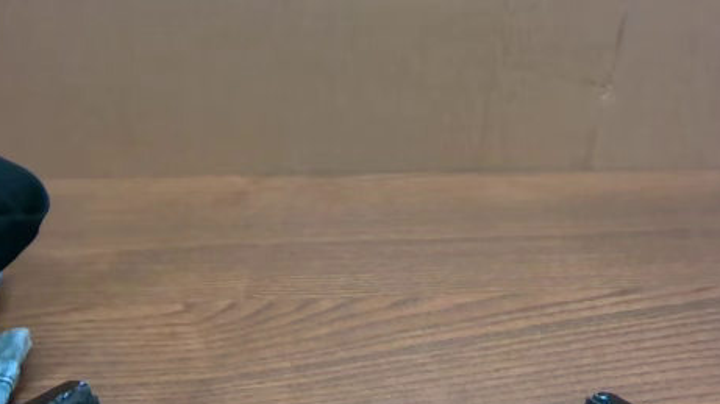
Which is closest to the camera between the point at (77,49) and the point at (534,183)?
Answer:
the point at (77,49)
Quick check: how far is the brown cardboard wall seen at (341,58) from the point at (594,209)?
Answer:
approx. 325 mm
Give me the depth of the brown cardboard wall seen at (341,58).
Answer:
approx. 577 mm
How far away from the viewer does the point at (358,25) sit?
Answer:
approx. 565 mm
Tell me: the point at (291,230) or the point at (147,183), which is nearer the camera?
Answer:
the point at (291,230)
What is the distance between the camera and the point at (573,197)?
Answer:
approx. 591 mm
The point at (594,209) is how far from the camera?
Answer:
approx. 563 mm
